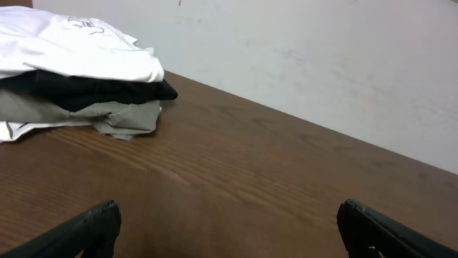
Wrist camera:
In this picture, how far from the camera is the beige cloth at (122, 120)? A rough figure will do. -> Its depth is about 32 cm.
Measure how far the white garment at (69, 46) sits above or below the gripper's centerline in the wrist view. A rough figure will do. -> Nudge it 4 cm up.
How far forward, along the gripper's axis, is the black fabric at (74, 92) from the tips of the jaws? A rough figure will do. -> Around 20 cm forward.
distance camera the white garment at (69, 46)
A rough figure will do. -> The depth is 29 cm.
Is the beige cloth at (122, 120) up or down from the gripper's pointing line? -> Move down.
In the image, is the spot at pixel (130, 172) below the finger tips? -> No.
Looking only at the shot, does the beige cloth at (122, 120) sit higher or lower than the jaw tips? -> The beige cloth at (122, 120) is higher in the shot.
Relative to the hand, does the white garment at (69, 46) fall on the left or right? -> Left for the white garment at (69, 46).
